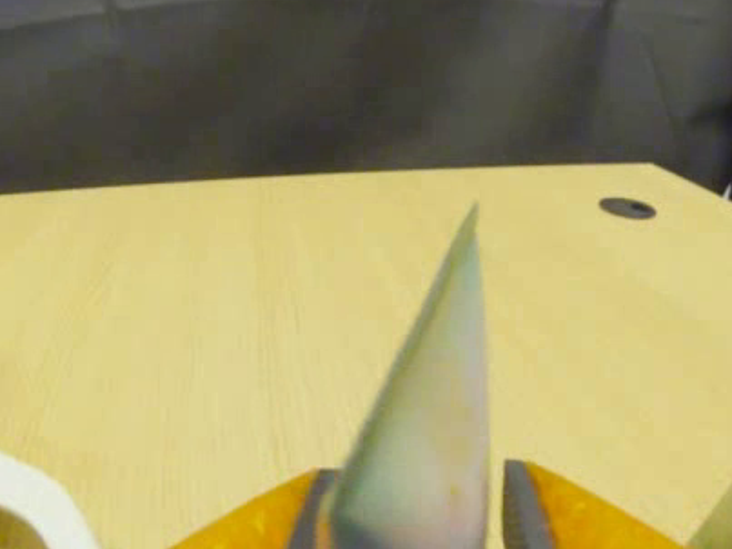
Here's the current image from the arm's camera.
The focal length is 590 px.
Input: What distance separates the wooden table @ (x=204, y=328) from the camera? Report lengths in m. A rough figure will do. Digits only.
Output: 0.35
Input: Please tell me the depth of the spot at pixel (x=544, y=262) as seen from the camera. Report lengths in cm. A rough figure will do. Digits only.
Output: 42
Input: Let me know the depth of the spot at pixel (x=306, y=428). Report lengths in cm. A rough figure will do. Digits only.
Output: 27
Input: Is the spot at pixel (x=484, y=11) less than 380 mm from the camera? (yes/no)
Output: No.
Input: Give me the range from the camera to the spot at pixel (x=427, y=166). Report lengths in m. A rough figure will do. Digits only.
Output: 0.87
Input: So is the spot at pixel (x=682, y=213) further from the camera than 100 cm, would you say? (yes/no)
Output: No.
